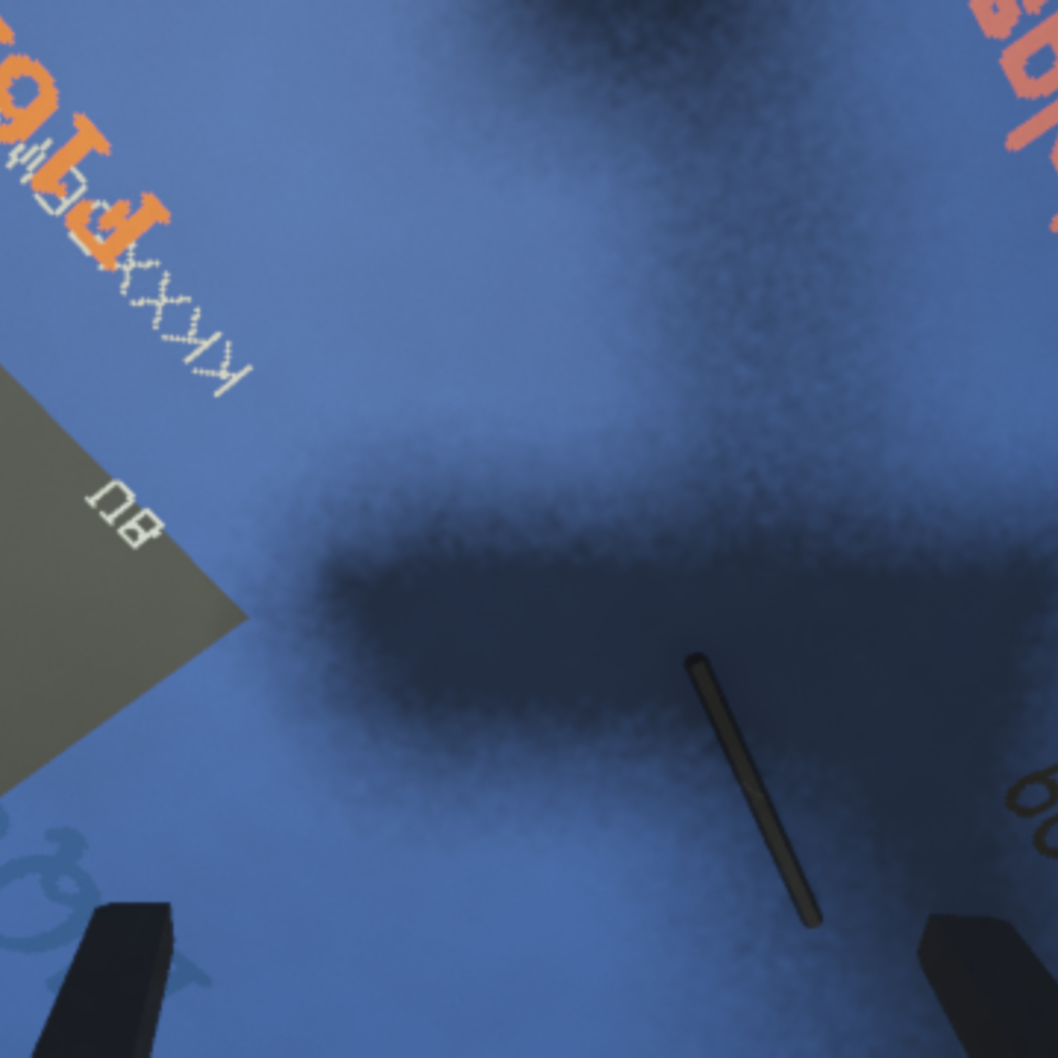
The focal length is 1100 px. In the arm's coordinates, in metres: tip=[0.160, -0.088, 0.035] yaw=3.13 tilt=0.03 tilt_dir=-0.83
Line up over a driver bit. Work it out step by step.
Driver bit: at (753, 789)
Going straight down, the gripper lands at: (490, 542)
Error right in the image: about 0.044 m
Error up in the image: about -0.042 m
Image right, in the arm's axes = (cos(yaw), sin(yaw)) = (cos(3.13), sin(3.13)) = (-1.000, 0.012)
Image up, in the arm's axes = (-sin(yaw), cos(yaw)) = (-0.012, -1.000)
Move = error right * image right + error up * image up = 0.044 * (-1.000, 0.012) + (-0.042) * (-0.012, -1.000) = (-0.043, 0.043) m
Target = tip + move = (0.160, -0.088) + (-0.043, 0.043) = (0.117, -0.045) m
Distance to move = sqrt((-0.043)^2 + 0.043^2) = 0.061 m
Lined up before the move (within 0.02 m)? 0.061 >= 0.02, so no
